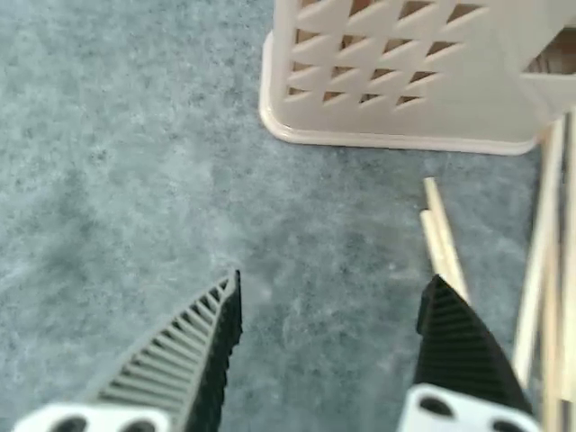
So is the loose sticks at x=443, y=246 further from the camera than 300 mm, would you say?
Nope.

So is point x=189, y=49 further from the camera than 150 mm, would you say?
Yep.

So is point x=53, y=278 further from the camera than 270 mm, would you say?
Nope.

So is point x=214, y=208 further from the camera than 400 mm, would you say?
Nope.

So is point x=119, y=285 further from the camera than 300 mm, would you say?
Nope.

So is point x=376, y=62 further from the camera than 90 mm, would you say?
Yep.

